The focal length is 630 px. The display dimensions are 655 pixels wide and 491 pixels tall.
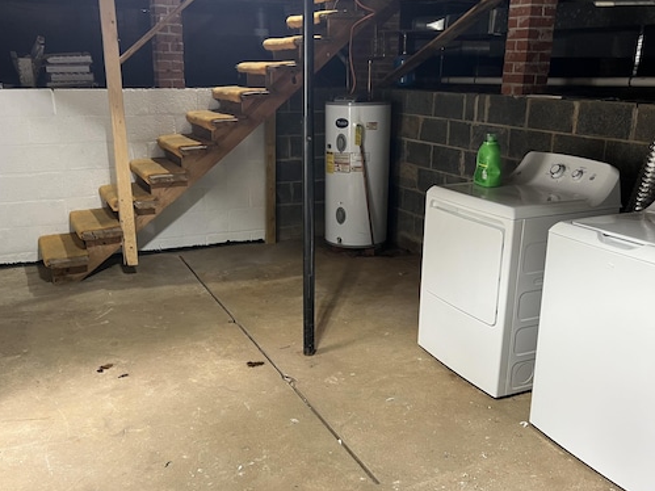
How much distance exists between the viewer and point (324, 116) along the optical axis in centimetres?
504

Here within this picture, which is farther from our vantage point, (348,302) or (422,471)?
(348,302)

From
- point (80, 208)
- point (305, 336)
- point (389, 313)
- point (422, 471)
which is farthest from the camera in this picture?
point (80, 208)

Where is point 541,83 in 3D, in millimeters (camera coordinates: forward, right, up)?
(3891, 1299, 982)

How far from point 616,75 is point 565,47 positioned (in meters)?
0.54

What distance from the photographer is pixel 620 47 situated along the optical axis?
17.7ft

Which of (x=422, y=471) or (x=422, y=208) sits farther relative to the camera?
(x=422, y=208)

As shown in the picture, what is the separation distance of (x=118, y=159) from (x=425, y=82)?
3177mm

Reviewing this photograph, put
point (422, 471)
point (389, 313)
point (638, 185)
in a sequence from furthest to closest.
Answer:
point (389, 313) → point (638, 185) → point (422, 471)

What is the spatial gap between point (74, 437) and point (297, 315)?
1528 millimetres

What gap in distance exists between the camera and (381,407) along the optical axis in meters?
2.67

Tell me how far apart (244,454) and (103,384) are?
0.91 m

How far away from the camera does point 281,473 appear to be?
7.28 ft

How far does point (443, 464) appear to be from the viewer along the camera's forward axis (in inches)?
90.0

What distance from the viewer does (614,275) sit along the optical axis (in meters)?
2.11

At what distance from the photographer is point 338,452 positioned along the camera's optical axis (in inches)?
92.5

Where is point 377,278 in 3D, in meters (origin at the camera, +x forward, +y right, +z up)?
(4.34, 0.34, -0.23)

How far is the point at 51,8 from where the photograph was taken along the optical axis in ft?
18.3

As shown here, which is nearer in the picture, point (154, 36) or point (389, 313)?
point (389, 313)

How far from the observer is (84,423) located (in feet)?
8.32

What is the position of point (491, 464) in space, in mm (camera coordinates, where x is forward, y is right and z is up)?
(2293, 603, -803)

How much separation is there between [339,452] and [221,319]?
1.48 metres

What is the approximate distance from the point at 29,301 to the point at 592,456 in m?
3.25
